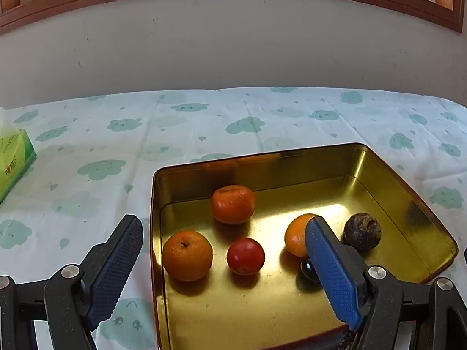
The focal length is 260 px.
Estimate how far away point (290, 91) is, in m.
0.54
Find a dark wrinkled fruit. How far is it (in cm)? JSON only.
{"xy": [361, 230], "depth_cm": 20.2}
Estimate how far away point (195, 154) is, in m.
0.35
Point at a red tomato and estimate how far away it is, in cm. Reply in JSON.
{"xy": [246, 257], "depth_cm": 18.7}
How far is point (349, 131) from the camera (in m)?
0.40
